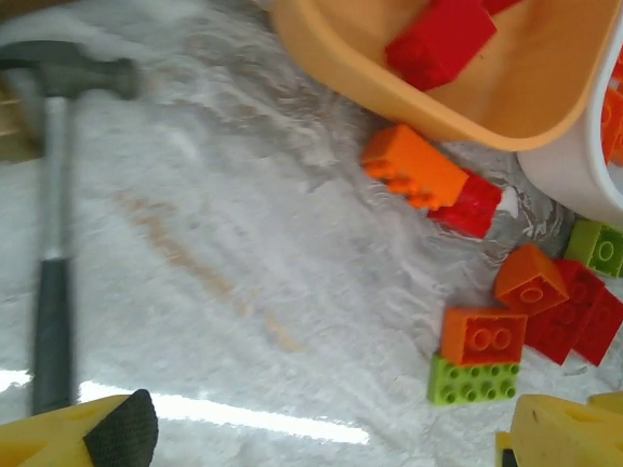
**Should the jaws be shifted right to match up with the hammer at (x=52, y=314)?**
no

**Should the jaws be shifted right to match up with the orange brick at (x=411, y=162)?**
yes

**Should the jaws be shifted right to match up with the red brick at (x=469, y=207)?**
yes

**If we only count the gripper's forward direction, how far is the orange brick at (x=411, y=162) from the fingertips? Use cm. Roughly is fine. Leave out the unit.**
14

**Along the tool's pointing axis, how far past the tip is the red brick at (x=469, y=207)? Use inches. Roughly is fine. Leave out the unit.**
6

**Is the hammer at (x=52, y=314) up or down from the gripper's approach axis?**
down

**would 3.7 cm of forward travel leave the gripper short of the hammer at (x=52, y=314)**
yes

